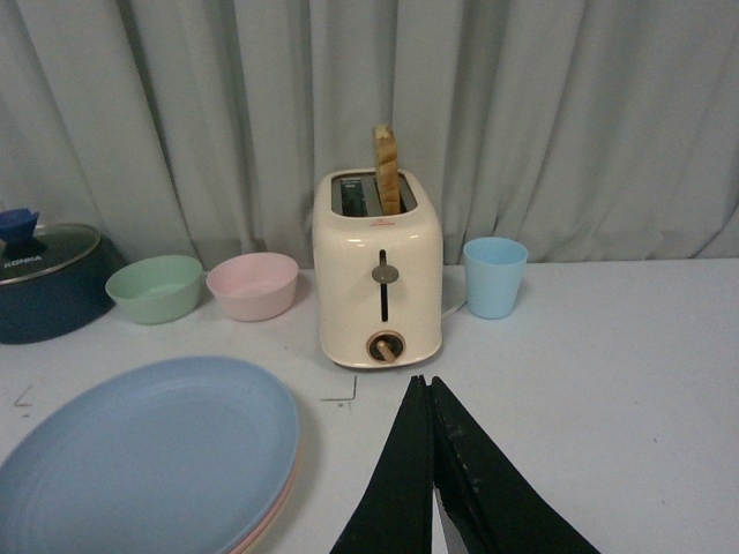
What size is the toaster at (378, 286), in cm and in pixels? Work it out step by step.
Real size ~ 18.5 cm
Edges: (378, 195), (378, 368)
Size in pixels = 368 - 195 = 173 px
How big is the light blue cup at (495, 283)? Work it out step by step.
Real size ~ 10.1 cm
Edges: (495, 238), (495, 317)
Size in pixels = 317 - 238 = 79 px
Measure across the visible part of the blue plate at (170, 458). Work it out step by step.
Real size ~ 22.7 cm
Edges: (10, 455), (296, 455)
Size in pixels = 296 - 10 = 286 px
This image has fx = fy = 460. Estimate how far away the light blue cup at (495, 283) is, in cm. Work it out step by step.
Distance from the camera = focal length * real size / size in pixels = 460 * 10.1 / 79 = 58.8 cm
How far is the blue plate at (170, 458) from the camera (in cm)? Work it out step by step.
Distance from the camera = focal length * real size / size in pixels = 460 * 22.7 / 286 = 36.5 cm
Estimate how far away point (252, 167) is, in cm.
59.4
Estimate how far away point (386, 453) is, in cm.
7.5
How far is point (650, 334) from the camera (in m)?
0.545
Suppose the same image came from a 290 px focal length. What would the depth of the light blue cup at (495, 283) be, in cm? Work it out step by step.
Distance from the camera = focal length * real size / size in pixels = 290 * 10.1 / 79 = 37.1 cm
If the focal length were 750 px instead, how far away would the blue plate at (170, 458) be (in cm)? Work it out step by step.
Distance from the camera = focal length * real size / size in pixels = 750 * 22.7 / 286 = 59.5 cm
